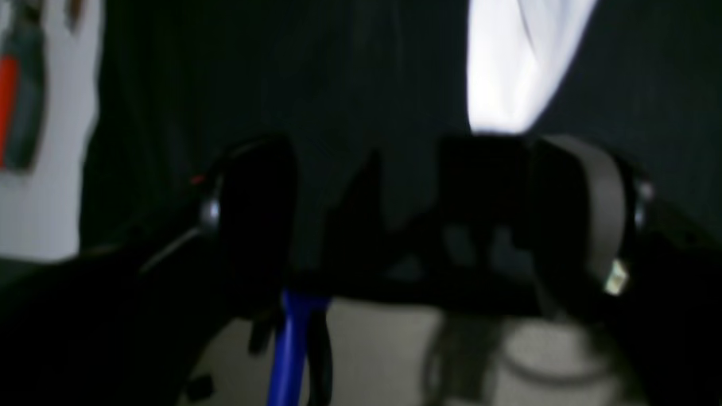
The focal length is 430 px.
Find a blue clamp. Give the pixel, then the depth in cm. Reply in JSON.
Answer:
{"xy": [290, 368], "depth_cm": 30.8}

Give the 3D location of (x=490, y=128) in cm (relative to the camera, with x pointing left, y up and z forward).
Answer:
(-6.3, 3.6, 20.2)

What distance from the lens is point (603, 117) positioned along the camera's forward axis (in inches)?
7.26

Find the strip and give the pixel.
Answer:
(533, 12)

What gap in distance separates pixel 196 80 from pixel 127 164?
0.078 metres

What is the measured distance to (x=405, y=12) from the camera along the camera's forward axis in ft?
0.733

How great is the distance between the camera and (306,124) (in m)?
0.252

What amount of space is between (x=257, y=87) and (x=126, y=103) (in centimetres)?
11.2

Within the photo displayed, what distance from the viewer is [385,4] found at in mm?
229

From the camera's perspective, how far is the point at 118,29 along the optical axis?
332 mm

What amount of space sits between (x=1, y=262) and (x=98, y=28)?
0.205 m

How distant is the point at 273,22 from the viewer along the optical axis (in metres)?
0.262

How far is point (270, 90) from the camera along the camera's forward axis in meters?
0.263

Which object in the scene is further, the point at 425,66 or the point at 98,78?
the point at 98,78

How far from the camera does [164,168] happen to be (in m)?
0.298

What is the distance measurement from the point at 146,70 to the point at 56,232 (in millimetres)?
141

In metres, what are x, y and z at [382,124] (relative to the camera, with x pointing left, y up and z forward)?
(-0.012, 0.042, 0.230)
